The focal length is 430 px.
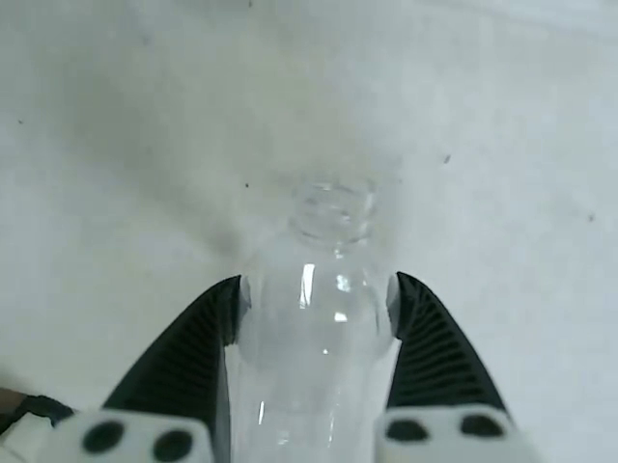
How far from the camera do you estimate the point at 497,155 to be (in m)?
0.120

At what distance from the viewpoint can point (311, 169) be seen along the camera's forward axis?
0.127 m

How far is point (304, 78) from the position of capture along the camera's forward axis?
0.381 ft

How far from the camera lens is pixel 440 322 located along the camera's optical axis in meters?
0.108

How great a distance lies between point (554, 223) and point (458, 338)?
52mm

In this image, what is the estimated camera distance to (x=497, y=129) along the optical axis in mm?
117

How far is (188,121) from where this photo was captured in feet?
0.408

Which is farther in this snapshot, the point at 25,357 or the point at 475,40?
the point at 25,357

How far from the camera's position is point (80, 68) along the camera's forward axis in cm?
12.1

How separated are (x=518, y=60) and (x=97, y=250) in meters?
0.139

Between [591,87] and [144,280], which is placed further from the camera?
[144,280]

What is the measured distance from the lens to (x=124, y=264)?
0.490 feet

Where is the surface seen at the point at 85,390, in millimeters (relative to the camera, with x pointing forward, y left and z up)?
(181, 96, -66)

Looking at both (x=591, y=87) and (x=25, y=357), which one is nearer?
(x=591, y=87)

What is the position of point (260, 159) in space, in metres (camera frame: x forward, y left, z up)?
(0.128, 0.017, 0.021)

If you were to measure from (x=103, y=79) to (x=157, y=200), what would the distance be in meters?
0.037

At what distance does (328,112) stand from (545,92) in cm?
5.5

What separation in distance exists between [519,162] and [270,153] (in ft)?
0.227

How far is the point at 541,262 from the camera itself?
133mm

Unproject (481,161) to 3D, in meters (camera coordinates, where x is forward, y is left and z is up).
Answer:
(0.121, -0.045, 0.020)

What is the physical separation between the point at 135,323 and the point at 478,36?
145mm
